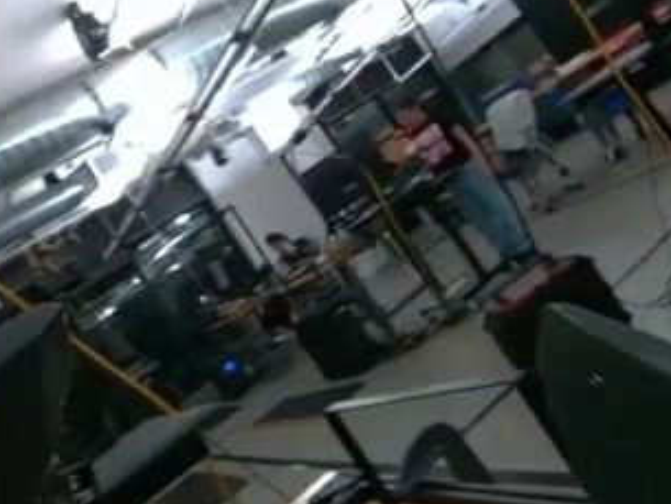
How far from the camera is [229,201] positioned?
4595mm

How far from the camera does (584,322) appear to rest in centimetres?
10.3

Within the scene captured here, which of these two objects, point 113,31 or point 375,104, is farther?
point 375,104

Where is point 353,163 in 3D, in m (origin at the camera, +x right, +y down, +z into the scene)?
(0.091, -0.538, 4.339)

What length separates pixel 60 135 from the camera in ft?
14.154

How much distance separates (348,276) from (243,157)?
3.394 feet

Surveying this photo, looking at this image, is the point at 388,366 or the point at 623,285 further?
the point at 388,366

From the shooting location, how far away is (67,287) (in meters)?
4.440

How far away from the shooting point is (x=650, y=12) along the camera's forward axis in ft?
8.118

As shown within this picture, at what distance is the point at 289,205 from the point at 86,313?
58.07 inches

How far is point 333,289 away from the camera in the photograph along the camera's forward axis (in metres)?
4.555

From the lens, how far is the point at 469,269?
439.3cm

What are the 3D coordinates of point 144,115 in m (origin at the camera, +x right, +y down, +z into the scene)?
(-1.269, -0.900, 4.534)

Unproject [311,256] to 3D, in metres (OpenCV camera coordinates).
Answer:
(-0.172, 0.023, 4.579)

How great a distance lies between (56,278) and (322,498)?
398.5 cm

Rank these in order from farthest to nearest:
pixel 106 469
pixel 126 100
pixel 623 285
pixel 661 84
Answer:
pixel 126 100
pixel 623 285
pixel 661 84
pixel 106 469

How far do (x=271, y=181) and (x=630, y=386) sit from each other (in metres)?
4.562

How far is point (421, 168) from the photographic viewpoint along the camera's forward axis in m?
4.259

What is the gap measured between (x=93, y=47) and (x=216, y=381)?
220.3cm

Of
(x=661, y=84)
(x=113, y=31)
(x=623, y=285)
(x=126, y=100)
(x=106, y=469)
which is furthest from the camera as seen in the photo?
(x=126, y=100)

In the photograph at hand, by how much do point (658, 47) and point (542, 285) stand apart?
0.962 metres

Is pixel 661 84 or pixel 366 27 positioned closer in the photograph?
pixel 661 84

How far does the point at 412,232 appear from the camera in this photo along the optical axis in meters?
4.480
